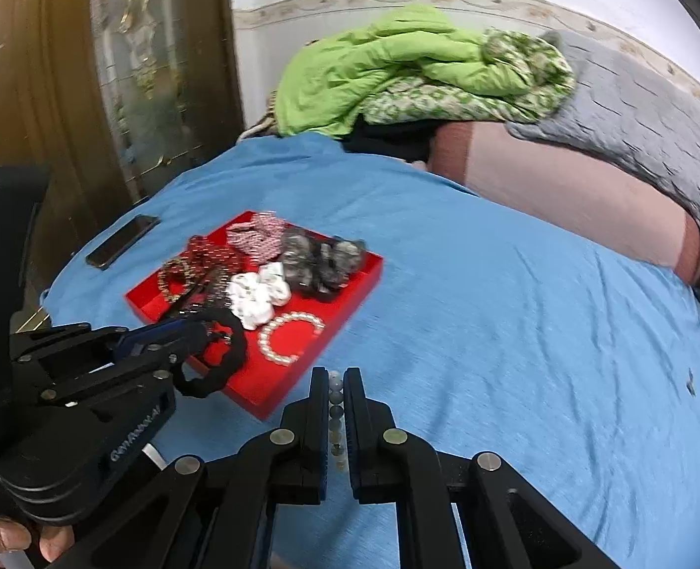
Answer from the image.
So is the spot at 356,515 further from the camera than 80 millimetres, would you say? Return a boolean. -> true
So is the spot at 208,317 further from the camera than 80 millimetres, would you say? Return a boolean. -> true
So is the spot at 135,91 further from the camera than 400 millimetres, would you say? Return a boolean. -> true
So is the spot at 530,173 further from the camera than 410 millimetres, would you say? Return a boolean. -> true
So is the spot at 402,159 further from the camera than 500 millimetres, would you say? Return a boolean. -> true
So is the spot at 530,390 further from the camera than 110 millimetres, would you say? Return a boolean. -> true
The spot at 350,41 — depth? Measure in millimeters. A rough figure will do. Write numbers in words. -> six hundred seventy-eight millimetres
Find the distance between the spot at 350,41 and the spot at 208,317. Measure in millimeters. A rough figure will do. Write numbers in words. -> eight hundred eighty-eight millimetres
